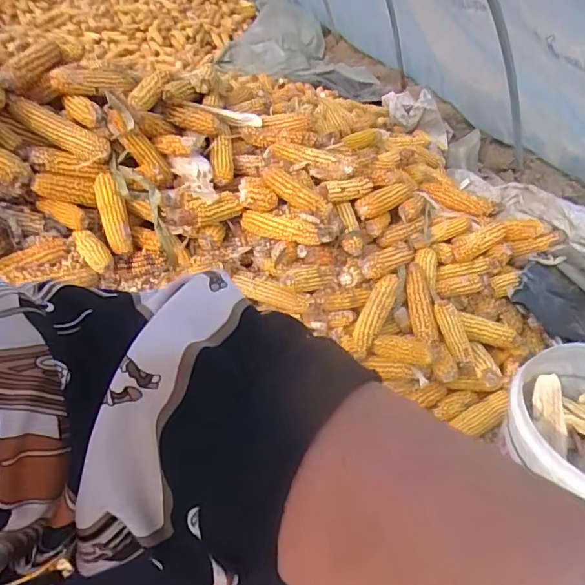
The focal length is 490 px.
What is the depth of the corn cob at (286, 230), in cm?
99.2
